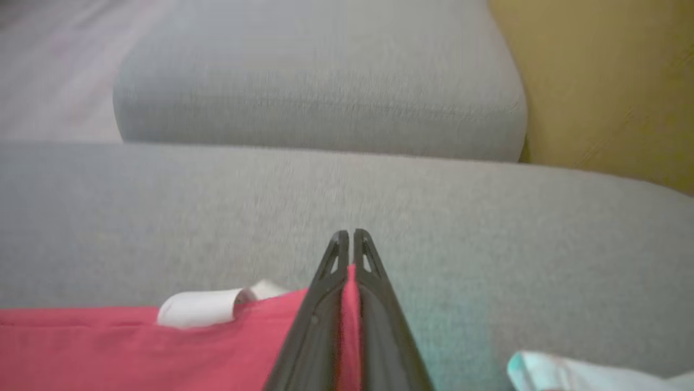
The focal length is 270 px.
Q1. what depth is the pale cloth at (569,374) at
A. 0.047 metres
B. 0.185 metres
C. 0.024 metres
D. 0.093 metres
A1. D.

Q2. what depth is point (488,348) at
A. 0.047 metres
B. 0.076 metres
C. 0.124 metres
A2. C.

Q3. what depth is point (636,204) at
A. 0.128 metres
B. 0.204 metres
A3. B.

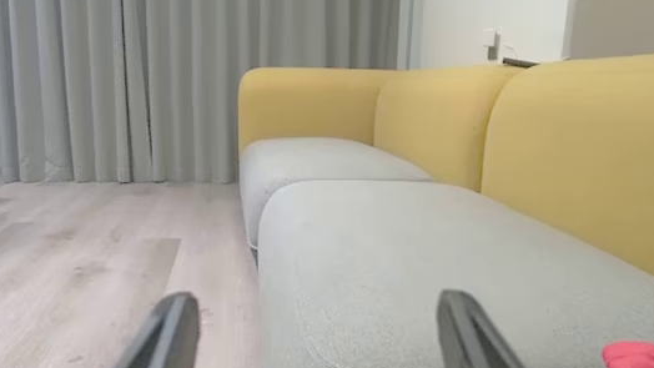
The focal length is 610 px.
Q4. what depth is point (240,240) at
A. 2.317 metres
B. 4.738 metres
A4. A.

Q5. what depth is point (187,246) at
A. 1.122 metres
B. 2.222 metres
A5. B.

Q6. what depth is point (87,336) at
A. 1.398 metres
B. 0.356 metres
C. 2.771 metres
D. 0.705 metres
A6. A.

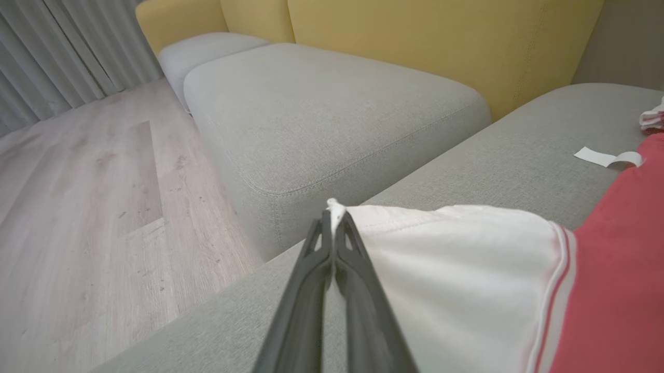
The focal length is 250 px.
Q7. what depth is the yellow backrest at (414,41) at
A. 0.426 metres
B. 0.699 metres
A7. B.

Q8. what depth is point (598,75) at
A. 1.949 metres
B. 3.424 metres
C. 1.110 metres
D. 0.632 metres
A8. D.

Q9. what depth is point (596,229) at
A. 0.185 metres
B. 0.100 metres
C. 0.341 metres
D. 0.054 metres
A9. A.

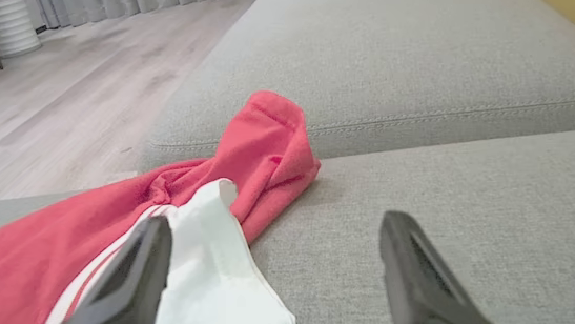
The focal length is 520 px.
Q10. what depth is point (151,85) at
A. 1.114 metres
B. 2.009 metres
C. 0.617 metres
D. 0.342 metres
A10. B.

Q11. what depth is point (109,233) at
A. 0.448 metres
B. 1.070 metres
C. 0.692 metres
D. 0.290 metres
A11. D.

Q12. what depth is point (506,35) at
A. 1.752 metres
B. 1.039 metres
C. 0.616 metres
D. 0.365 metres
A12. C.

